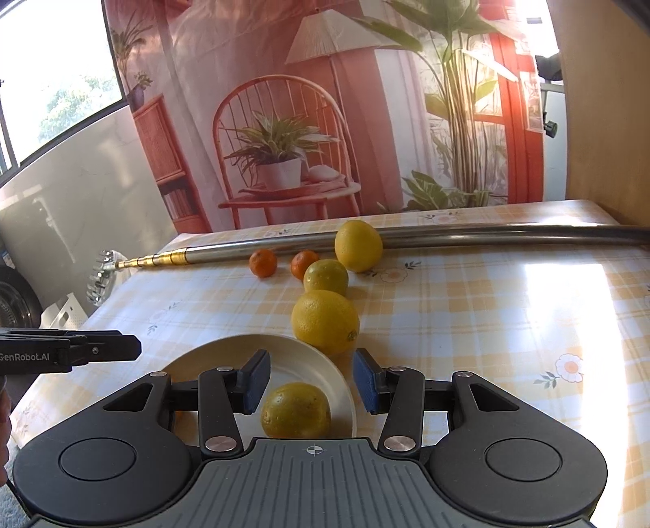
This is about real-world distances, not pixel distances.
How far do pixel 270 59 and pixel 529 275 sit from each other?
29.01 inches

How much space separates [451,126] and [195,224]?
873 mm

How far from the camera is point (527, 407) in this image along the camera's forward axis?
0.06m

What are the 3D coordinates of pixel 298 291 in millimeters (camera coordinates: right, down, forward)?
(-18, 8, 358)

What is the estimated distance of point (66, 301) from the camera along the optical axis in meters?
1.02

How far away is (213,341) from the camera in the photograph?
10.72 inches

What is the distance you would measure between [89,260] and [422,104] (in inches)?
57.17

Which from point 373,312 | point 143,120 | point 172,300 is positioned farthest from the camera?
point 143,120

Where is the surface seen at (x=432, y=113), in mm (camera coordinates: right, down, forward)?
(275, -396, 584)

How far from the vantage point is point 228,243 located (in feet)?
1.53

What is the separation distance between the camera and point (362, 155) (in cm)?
71.7

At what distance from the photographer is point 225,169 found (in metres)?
0.86

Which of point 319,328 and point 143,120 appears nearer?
point 319,328

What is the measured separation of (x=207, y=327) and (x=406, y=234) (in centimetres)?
26.6

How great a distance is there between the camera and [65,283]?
111.3cm

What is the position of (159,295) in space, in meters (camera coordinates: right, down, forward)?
(-0.245, 0.016, 0.443)

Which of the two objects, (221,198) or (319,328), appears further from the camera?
(221,198)

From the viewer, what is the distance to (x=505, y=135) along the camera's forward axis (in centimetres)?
53.7

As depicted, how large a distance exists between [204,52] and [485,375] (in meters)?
0.95

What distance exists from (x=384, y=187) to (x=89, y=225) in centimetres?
124.0

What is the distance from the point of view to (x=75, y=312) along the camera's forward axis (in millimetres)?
990

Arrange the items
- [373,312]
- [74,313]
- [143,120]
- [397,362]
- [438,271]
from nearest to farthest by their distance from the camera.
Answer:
[397,362] → [373,312] → [438,271] → [143,120] → [74,313]

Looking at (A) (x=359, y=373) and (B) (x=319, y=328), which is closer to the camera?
(A) (x=359, y=373)
